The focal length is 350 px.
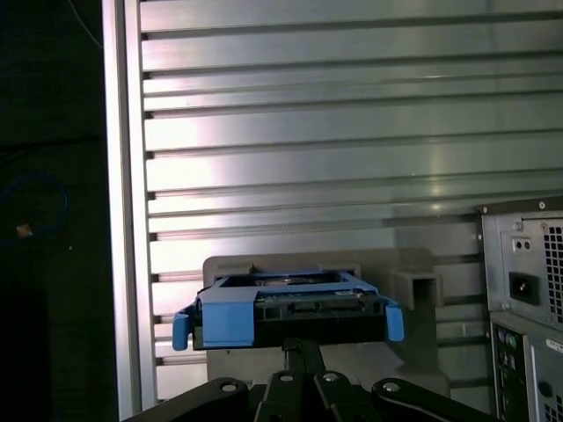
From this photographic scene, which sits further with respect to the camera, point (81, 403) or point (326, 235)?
point (81, 403)

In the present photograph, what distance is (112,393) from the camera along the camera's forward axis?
109.5 cm

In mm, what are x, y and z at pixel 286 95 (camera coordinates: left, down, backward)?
(-4, -118, -341)

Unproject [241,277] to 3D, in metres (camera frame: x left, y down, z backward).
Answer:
(0.034, 0.053, -0.295)

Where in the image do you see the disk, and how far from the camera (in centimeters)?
(291, 309), 18.1 centimeters

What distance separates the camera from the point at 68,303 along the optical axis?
1.111 metres

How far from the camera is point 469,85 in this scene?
343 millimetres

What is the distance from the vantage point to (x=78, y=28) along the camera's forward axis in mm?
1159

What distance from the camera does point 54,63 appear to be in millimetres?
1154

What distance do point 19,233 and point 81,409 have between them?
60.1 centimetres

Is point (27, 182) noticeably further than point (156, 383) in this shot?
Yes

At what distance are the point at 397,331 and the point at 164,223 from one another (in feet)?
0.799

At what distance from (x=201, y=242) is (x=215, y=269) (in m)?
0.031

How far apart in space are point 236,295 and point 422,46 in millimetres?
308

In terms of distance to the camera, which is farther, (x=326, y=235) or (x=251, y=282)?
(x=326, y=235)

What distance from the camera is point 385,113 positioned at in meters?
0.341

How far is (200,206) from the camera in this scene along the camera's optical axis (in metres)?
0.337

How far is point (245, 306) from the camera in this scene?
17.7 centimetres
